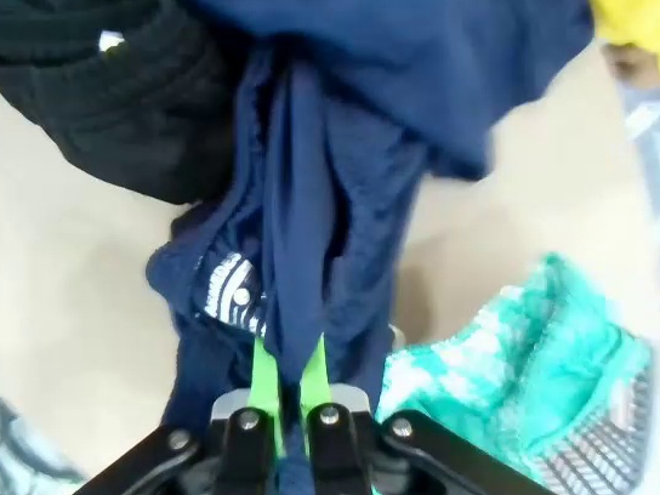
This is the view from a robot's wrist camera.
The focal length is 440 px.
pixel (500, 152) or the bright green garment at (508, 350) farther away: pixel (500, 152)
pixel (521, 97) z-depth (cm): 29.6
depth offset pixel (21, 448) relative to pixel (650, 400) (cm): 19.9
range delta pixel (159, 323) minus pixel (96, 135) (cm): 12.6
